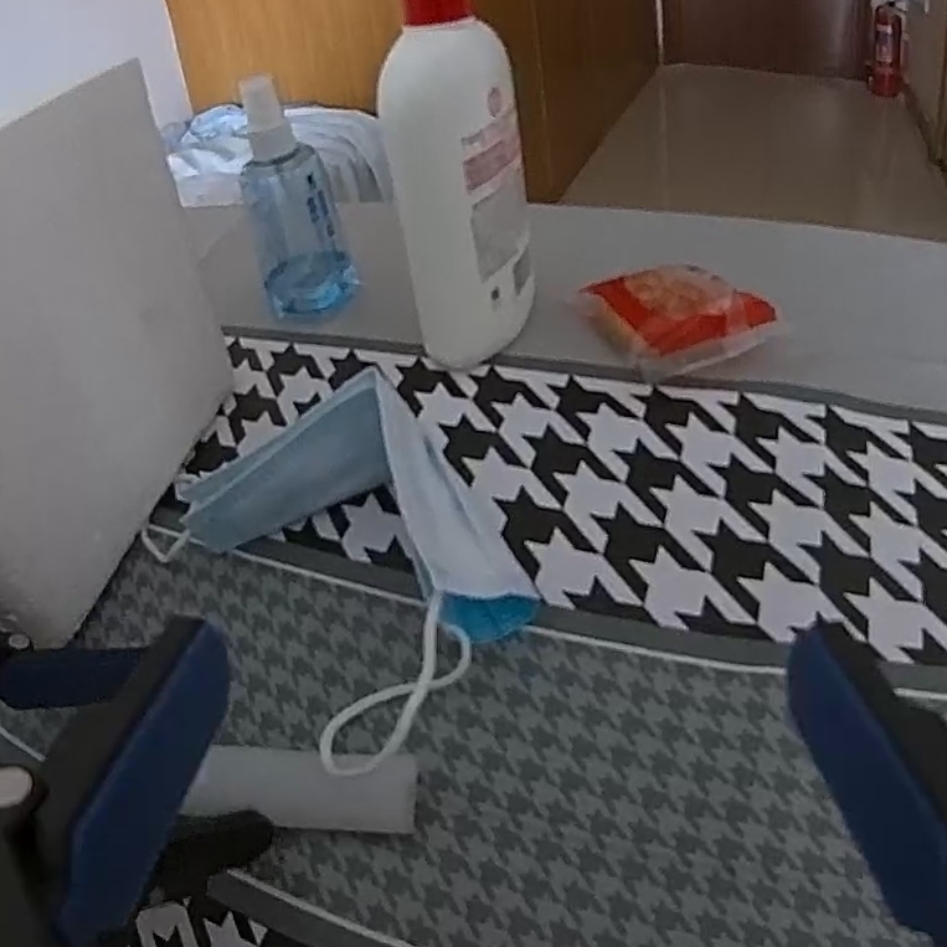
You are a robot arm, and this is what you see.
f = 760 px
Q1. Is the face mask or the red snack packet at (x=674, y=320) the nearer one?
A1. the face mask

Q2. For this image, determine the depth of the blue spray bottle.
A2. 34.6 cm

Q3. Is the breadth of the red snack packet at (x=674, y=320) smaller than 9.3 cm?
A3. yes

